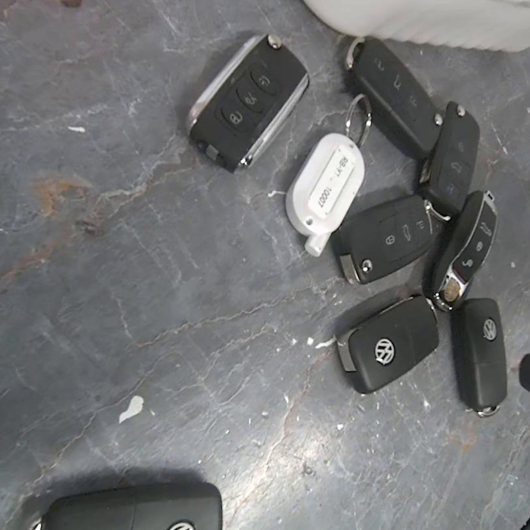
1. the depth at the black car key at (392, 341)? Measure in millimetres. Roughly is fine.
227
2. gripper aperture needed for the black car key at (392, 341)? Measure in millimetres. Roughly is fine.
33
